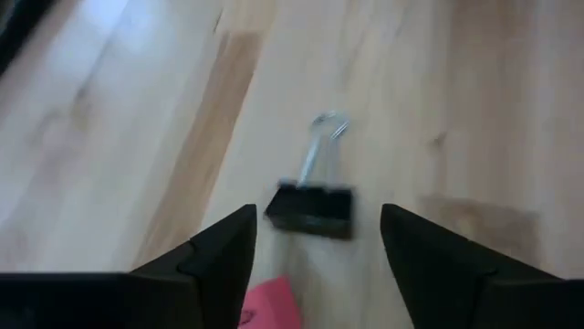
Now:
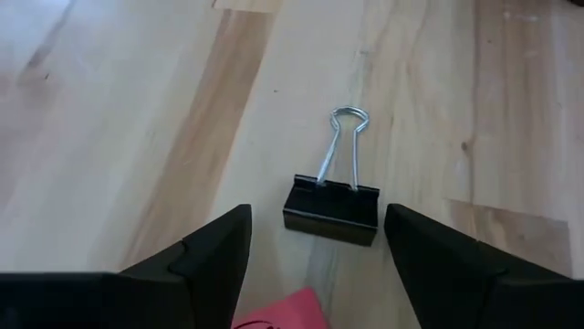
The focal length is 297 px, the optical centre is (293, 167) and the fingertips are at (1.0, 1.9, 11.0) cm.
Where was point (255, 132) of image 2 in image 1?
[246, 141]
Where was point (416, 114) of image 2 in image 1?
[390, 115]
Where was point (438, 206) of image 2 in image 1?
[408, 200]
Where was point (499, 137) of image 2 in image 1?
[471, 132]
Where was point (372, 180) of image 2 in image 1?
[347, 180]
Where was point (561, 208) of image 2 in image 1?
[533, 200]
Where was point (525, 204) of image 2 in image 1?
[494, 196]
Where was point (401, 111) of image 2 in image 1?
[376, 112]
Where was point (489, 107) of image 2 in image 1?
[462, 103]
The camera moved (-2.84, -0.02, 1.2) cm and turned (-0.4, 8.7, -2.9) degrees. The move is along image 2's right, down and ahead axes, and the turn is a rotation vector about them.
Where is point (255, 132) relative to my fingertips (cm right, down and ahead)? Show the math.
Same point in image 1: (246, 141)
Lens distortion: small
Corrected for the turn = (246, 141) rotated by (0.4, -8.7, 2.9) degrees = (200, 134)
Shift in x = 200 - 255 = -55 px
Pixels from centre = 200 - 293 = -93 px
Depth = (focal length * move right - pixels from centre * move ahead) / shift = (297 * (-2.84) - (-93) * 1.2) / (-55) = (-843.48 - (-111.6)) / (-55) = -731.88 / (-55) = 13.3 cm
Right of the camera = (x - centre x) * depth / focal length = (255 - 293) * 13.3 / 297 = -1.7 cm
Down from the camera = (y - centre y) * depth / focal length = (132 - 167) * 13.3 / 297 = -1.6 cm
From the fingertips = (right, down, depth) - fingertips = (-1.7, -1.6, 13.3) - (1.0, 1.9, 11.0) = (-2.7, -3.5, 2.3) cm
Between the fingers? no
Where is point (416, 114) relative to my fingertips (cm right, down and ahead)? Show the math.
Same point in image 1: (390, 115)
Lens distortion: small
Corrected for the turn = (390, 115) rotated by (0.4, -8.7, 2.9) degrees = (345, 119)
Shift in x = 345 - 416 = -71 px
Pixels from centre = 345 - 293 = 52 px
Depth = (focal length * move right - pixels from centre * move ahead) / shift = (297 * (-2.84) - 52 * 1.2) / (-71) = (-843.48 - 62.4) / (-71) = -905.88 / (-71) = 12.8 cm
Right of the camera = (x - centre x) * depth / focal length = (416 - 293) * 12.8 / 297 = 5.3 cm
Down from the camera = (y - centre y) * depth / focal length = (114 - 167) * 12.8 / 297 = -2.3 cm
From the fingertips = (right, down, depth) - fingertips = (5.3, -2.3, 12.8) - (1.0, 1.9, 11.0) = (4.3, -4.2, 1.8) cm
Between the fingers? no
